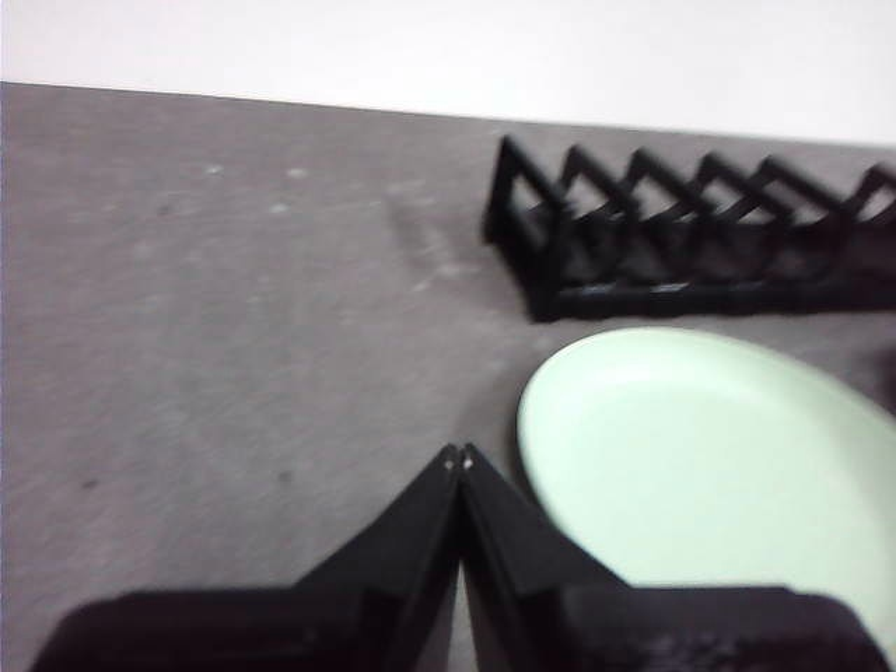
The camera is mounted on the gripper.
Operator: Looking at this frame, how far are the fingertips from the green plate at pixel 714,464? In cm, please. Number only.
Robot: 22.6
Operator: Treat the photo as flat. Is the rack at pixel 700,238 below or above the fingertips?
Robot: above
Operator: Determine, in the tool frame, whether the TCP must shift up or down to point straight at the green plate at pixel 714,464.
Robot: down
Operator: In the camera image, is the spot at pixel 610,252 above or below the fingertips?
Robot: above
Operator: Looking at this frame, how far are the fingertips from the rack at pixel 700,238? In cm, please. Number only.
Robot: 41.1
